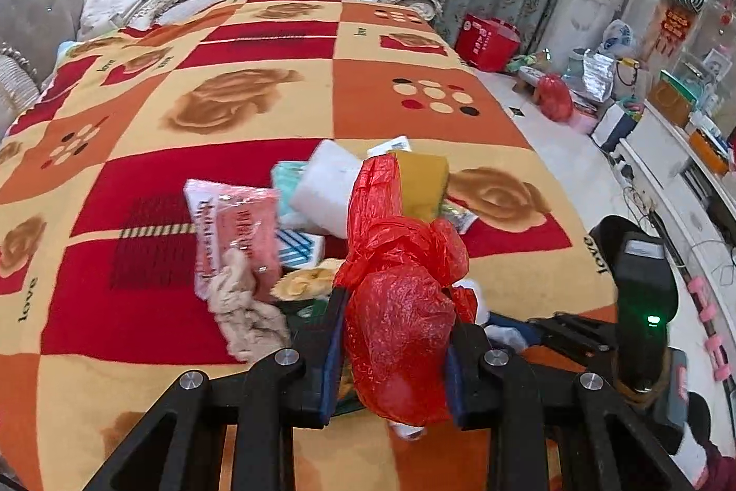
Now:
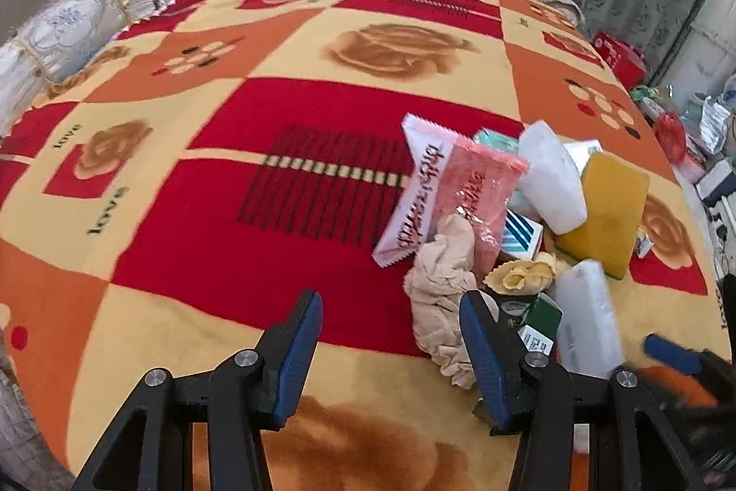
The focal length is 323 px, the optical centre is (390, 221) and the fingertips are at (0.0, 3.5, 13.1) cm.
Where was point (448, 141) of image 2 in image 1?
[216, 193]
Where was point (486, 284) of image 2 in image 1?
[274, 295]
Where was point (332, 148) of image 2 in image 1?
[167, 211]
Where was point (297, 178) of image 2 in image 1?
[144, 244]
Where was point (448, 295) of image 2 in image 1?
[230, 312]
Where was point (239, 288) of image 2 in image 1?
[120, 337]
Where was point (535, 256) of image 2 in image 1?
[319, 264]
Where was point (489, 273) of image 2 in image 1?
[275, 285]
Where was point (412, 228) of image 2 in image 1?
[205, 267]
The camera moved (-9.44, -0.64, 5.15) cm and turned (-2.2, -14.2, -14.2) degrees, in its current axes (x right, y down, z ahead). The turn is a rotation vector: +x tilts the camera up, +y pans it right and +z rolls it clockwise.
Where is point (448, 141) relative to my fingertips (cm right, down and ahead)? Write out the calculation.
Match in image 1: (216, 193)
Lens distortion: too large to triangulate
Estimated depth ~ 17.7 cm
Right of the camera ~ 3.3 cm
Down from the camera ~ -4.5 cm
From the fingertips = (right, down, depth) - fingertips = (3.3, -4.5, 17.7) - (0.0, 3.5, 13.1) = (3.3, -8.0, 4.6) cm
Would the fingertips close on that exact spot? no
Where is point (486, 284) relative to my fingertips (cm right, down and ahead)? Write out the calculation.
Match in image 1: (274, 295)
Lens distortion: too large to triangulate
Estimated depth ~ 18.3 cm
Right of the camera ~ 5.7 cm
Down from the camera ~ 3.8 cm
From the fingertips = (right, down, depth) - fingertips = (5.7, 3.8, 18.3) - (0.0, 3.5, 13.1) = (5.7, 0.3, 5.2) cm
Would the fingertips close on that exact spot? no
